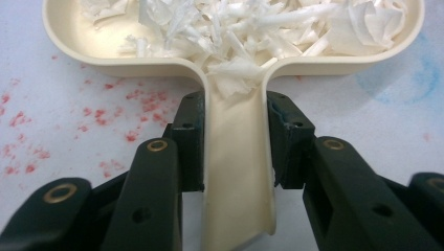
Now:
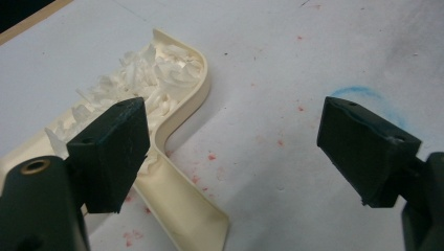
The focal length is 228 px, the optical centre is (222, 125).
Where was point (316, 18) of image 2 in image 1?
out of view
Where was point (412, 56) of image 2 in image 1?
out of view
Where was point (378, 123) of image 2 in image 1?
on the gripper
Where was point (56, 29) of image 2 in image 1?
out of view
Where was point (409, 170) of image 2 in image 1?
on the gripper
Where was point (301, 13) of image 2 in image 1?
out of view
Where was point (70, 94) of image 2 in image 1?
out of view
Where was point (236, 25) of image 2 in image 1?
out of view
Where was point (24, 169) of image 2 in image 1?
on the gripper
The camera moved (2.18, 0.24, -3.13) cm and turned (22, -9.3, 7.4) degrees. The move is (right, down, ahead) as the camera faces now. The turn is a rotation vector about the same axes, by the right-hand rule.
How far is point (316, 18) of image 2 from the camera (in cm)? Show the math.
Match in image 1: out of view, so can't triangulate
Depth by eye ≈ 19.8 cm
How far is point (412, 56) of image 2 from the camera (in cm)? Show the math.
Match in image 1: out of view, so can't triangulate
Depth by eye ≈ 15.8 cm
